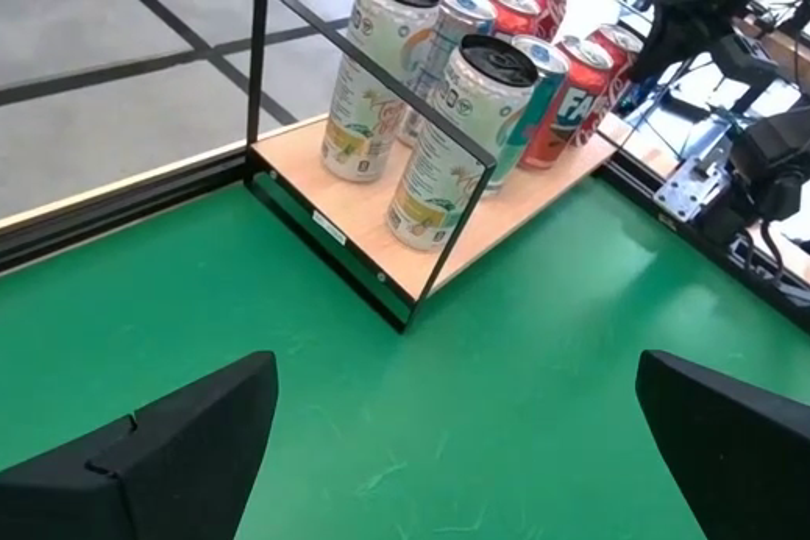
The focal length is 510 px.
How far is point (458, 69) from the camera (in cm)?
31.1
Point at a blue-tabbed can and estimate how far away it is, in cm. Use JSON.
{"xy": [551, 61], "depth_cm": 40.4}
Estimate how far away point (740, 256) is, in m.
0.628
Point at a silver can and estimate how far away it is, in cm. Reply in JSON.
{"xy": [392, 24], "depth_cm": 33.1}
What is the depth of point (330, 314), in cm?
41.1
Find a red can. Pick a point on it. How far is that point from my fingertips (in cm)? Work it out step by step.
Where the fingertips would meet: at (458, 375), depth: about 11.0 cm
Red can: at (592, 63), depth: about 45.7 cm
Forward = object depth - fingertip depth = 45.7 - 11.0 = 34.7 cm
Right of the fingertips: about 15.4 cm
Down from the fingertips: about -22.3 cm
Total distance = sqrt(forward^2 + right^2 + down^2) = sqrt(34.7^2 + 15.4^2 + (-22.3)^2) = 44.0 cm
